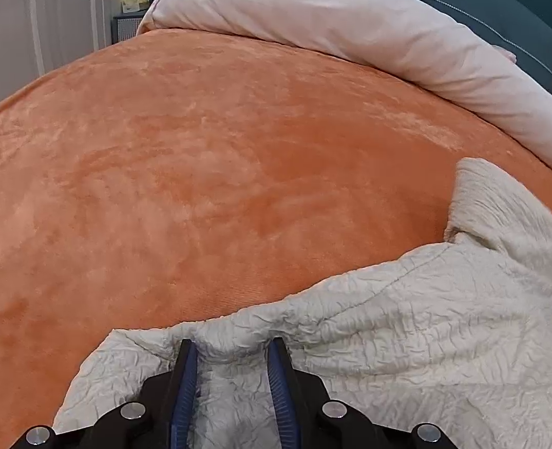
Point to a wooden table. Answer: I'd need a view that shows the wooden table, and this one doesn't.
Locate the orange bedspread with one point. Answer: column 152, row 174
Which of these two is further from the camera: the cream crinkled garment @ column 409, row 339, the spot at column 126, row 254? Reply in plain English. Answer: The spot at column 126, row 254 is the farther one.
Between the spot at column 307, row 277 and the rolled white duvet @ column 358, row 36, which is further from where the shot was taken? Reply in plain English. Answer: The rolled white duvet @ column 358, row 36 is further.
